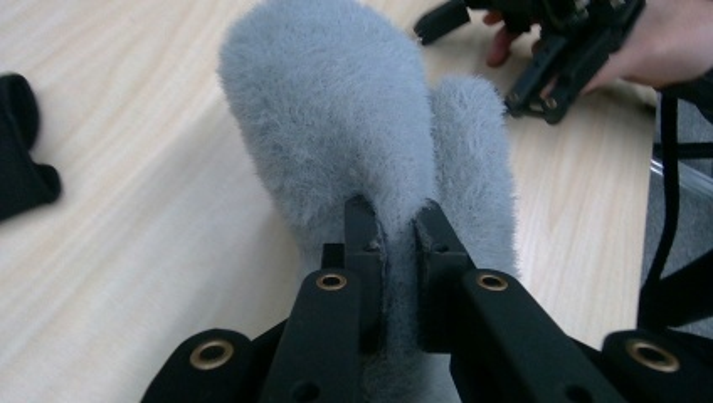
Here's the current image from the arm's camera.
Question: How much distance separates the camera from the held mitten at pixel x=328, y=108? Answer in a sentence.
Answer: The distance between the lens and the held mitten at pixel x=328, y=108 is 10.2 cm.

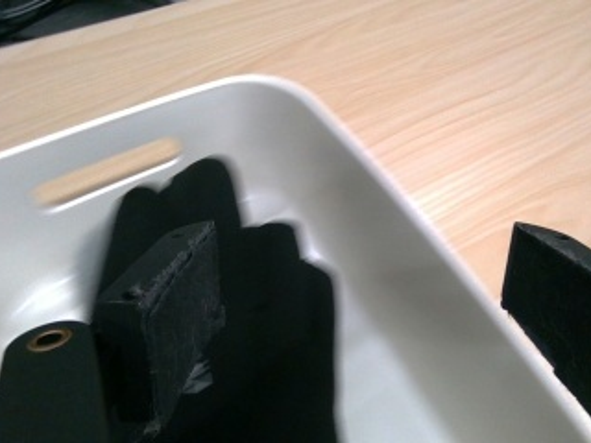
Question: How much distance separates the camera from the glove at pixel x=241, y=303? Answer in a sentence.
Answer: The distance between the lens and the glove at pixel x=241, y=303 is 22.1 cm.

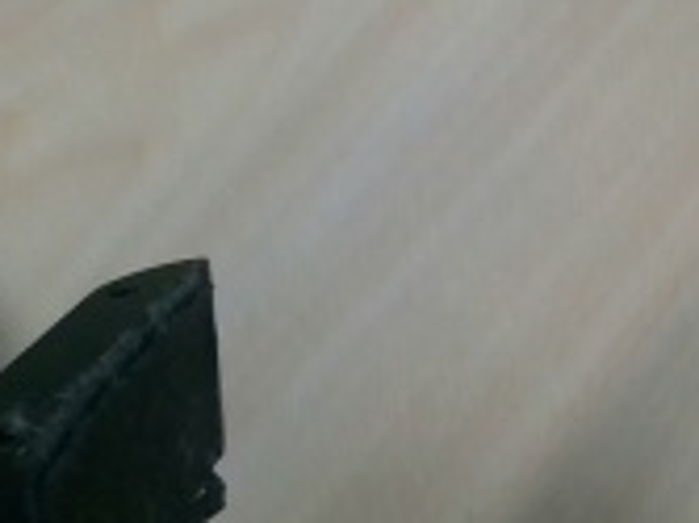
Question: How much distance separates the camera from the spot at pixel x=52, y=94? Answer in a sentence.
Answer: The distance between the lens and the spot at pixel x=52, y=94 is 16.9 cm.

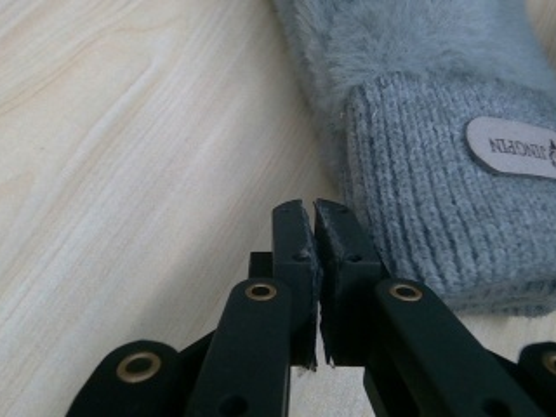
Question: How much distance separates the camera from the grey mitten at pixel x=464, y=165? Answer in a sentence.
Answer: The distance between the lens and the grey mitten at pixel x=464, y=165 is 10.8 cm.

